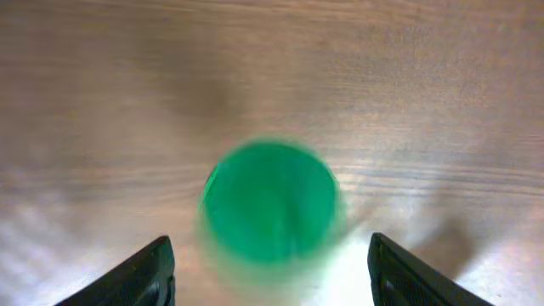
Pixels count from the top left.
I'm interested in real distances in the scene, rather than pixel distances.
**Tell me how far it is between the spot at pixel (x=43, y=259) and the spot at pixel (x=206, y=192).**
169 mm

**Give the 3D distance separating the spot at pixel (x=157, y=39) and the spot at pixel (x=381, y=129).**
215 mm

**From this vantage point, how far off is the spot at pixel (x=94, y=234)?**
261 mm

